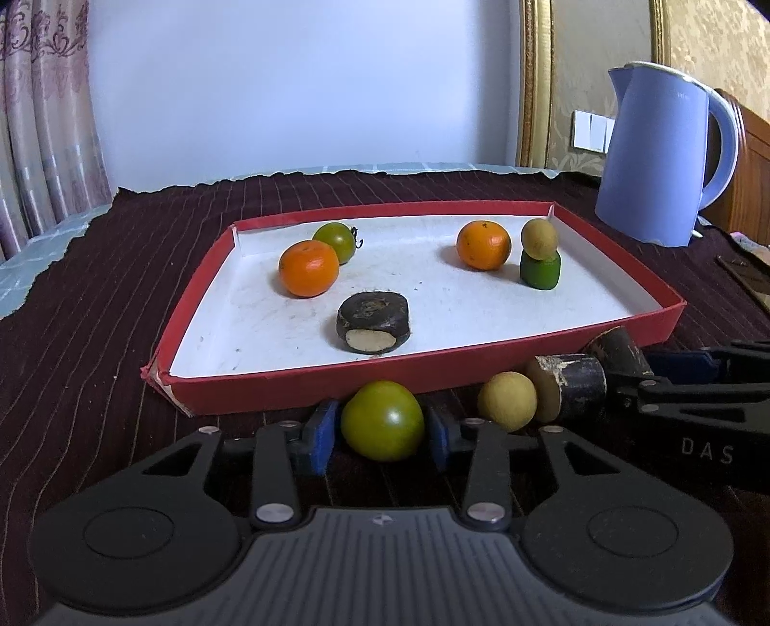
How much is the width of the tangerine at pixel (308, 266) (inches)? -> approx. 1.7 in
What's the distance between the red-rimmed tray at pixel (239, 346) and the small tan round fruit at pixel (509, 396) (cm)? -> approx. 15.7 cm
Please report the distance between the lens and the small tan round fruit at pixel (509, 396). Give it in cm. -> approx. 14.8 cm
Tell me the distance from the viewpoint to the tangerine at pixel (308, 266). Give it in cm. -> approx. 23.8 cm
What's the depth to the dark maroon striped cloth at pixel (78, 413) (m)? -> approx. 0.156 m
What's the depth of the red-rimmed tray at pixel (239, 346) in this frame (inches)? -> approx. 8.3 in
